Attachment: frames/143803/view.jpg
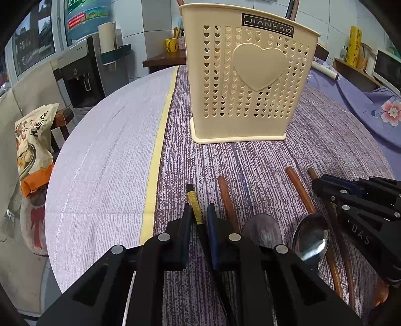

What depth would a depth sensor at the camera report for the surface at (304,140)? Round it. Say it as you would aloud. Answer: eight inches
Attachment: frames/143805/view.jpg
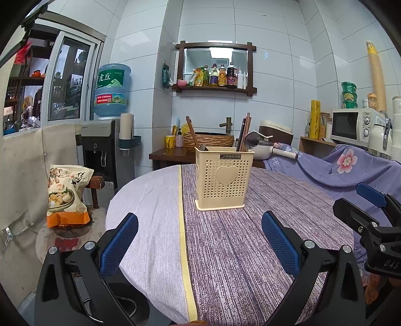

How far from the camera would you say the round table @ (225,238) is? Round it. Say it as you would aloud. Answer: eleven inches
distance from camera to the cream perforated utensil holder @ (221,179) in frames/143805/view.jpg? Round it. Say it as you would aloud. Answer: fourteen inches
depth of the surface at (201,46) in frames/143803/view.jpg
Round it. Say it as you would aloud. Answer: four inches
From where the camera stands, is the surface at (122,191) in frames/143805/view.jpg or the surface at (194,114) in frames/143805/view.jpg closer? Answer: the surface at (122,191) in frames/143805/view.jpg
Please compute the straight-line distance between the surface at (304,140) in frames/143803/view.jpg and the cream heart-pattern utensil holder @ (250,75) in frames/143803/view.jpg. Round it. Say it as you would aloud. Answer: five inches
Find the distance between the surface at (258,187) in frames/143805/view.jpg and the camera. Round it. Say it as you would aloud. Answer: twenty-one inches
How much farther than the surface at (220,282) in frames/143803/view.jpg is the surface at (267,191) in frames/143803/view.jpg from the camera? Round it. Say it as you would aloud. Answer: two inches
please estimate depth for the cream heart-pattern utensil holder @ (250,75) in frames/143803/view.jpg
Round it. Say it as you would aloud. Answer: five inches
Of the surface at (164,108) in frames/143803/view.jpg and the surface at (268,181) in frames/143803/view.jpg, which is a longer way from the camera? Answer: the surface at (164,108) in frames/143803/view.jpg
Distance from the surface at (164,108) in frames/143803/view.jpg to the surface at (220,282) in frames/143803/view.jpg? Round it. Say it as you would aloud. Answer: ten inches
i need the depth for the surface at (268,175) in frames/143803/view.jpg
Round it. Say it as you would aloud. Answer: six inches
